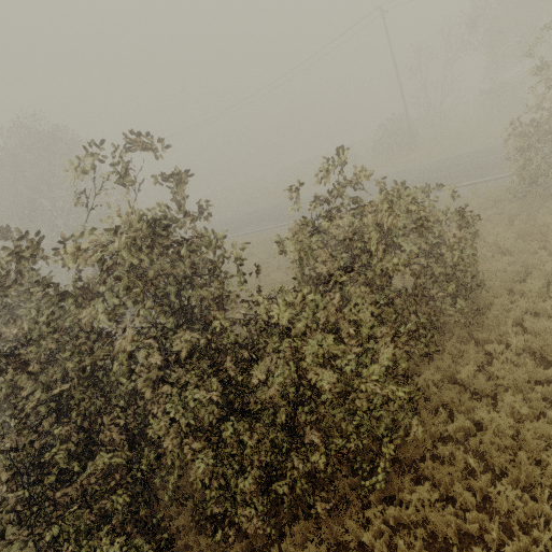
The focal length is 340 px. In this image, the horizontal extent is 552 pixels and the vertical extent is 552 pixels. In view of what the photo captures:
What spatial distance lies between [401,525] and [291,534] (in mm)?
2168

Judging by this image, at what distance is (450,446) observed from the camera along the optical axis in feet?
22.7

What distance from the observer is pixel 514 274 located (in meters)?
10.2

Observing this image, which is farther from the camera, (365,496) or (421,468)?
(421,468)

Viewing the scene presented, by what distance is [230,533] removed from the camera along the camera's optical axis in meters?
6.36

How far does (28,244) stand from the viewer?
613 cm

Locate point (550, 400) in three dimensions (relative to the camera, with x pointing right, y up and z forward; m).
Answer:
(5.65, -2.55, 6.78)

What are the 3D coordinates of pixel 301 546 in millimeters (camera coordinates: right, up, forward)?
(501, -4841, 6456)

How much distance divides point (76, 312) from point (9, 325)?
159 cm

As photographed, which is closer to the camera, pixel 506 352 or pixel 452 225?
pixel 506 352

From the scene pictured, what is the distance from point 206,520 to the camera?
6.83 meters

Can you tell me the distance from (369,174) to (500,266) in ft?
22.2

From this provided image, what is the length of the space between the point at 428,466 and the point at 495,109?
112 ft

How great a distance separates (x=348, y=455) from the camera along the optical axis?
20.2 feet

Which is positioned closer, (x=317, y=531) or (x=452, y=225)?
(x=317, y=531)

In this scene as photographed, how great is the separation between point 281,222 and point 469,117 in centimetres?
2418

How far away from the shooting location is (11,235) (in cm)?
1038

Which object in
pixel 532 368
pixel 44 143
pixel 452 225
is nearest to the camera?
pixel 532 368

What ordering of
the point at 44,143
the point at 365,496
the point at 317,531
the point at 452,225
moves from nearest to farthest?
1. the point at 365,496
2. the point at 317,531
3. the point at 452,225
4. the point at 44,143

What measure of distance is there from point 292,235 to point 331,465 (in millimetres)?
4368

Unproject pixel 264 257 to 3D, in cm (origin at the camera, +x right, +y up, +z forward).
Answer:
(-64, 120, 2142)
